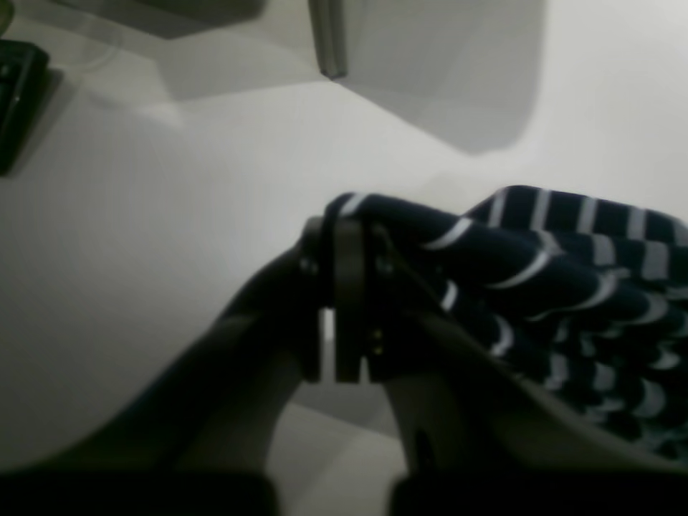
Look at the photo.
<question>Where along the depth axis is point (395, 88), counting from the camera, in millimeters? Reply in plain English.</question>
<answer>The distance between the lens and point (395, 88) is 348 mm.</answer>
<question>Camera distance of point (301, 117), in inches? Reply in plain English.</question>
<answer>The estimated depth of point (301, 117) from the camera is 13.6 in.</answer>
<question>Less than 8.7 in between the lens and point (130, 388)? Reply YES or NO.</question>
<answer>NO</answer>
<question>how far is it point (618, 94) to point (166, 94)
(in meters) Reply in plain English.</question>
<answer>Going straight from point (618, 94) to point (166, 94) covers 0.399 m.</answer>
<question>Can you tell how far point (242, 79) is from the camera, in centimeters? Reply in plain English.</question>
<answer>Seen from the camera, point (242, 79) lies at a depth of 36.5 cm.</answer>
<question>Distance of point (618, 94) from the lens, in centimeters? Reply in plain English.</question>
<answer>Point (618, 94) is at a depth of 32.5 cm.</answer>
